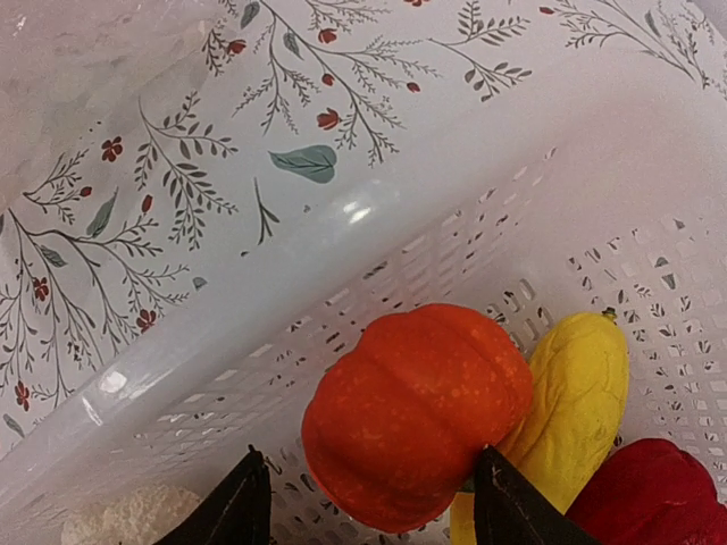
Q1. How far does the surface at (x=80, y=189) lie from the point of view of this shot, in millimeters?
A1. 183

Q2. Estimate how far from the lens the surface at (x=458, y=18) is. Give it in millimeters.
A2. 187

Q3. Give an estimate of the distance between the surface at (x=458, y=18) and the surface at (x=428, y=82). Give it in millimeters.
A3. 53

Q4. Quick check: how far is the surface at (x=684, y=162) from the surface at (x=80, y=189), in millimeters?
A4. 367

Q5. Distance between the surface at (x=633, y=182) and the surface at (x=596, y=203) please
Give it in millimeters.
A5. 31

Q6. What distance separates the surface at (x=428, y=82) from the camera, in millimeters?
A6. 183

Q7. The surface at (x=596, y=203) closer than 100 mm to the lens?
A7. no

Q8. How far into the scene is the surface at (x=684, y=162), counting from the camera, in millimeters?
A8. 175

